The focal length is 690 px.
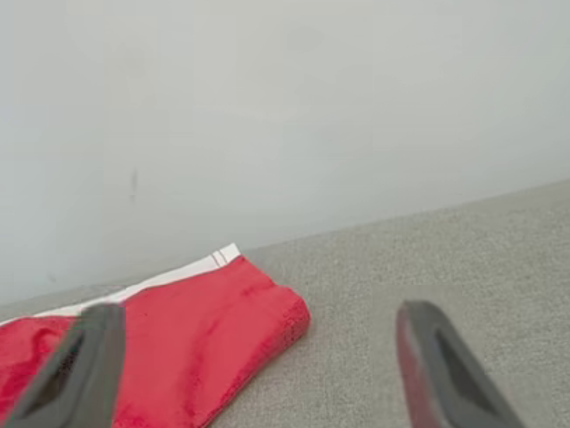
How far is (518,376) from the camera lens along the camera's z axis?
0.282m

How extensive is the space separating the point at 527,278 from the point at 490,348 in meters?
0.058

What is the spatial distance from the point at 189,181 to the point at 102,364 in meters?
0.522

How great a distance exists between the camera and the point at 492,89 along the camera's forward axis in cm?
55.8

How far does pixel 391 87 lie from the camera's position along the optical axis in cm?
56.1

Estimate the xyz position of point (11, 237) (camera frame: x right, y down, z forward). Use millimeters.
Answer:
(-258, 23, 646)

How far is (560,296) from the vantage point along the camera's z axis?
32.0 centimetres

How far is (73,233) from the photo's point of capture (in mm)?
641

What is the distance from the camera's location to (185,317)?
37.8 cm

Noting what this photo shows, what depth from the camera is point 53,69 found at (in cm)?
57.0

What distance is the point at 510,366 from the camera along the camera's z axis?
0.944 feet

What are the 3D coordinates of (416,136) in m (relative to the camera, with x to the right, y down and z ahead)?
(0.110, -0.064, 0.580)

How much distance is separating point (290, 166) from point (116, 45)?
17.3cm

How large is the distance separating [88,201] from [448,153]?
0.322 metres

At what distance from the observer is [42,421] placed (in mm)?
82

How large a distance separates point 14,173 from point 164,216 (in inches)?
5.44

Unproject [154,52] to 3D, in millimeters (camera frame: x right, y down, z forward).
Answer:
(-105, -129, 559)
